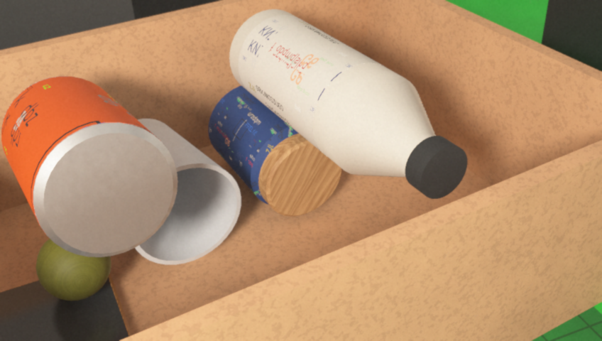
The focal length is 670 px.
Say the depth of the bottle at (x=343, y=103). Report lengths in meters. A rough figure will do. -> Looks like 0.36 m.
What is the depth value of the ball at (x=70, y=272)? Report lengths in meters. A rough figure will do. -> 0.38 m from the camera.
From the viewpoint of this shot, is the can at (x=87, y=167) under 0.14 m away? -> No.
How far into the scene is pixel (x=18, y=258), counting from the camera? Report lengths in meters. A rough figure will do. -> Close to 0.45 m.
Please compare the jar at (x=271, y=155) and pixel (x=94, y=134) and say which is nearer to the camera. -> Pixel (x=94, y=134), it seems.
